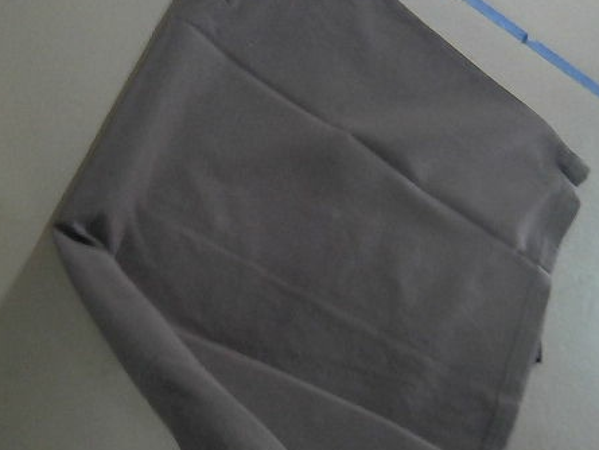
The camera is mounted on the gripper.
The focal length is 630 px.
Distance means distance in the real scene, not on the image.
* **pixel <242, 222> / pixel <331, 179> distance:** 6.9 cm.
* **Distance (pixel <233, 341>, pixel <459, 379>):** 17.5 cm.
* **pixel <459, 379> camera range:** 44.2 cm.
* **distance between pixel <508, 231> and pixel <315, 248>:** 16.7 cm.
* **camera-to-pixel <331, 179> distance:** 40.6 cm.
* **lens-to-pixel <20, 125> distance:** 32.2 cm.
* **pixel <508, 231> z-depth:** 47.5 cm.
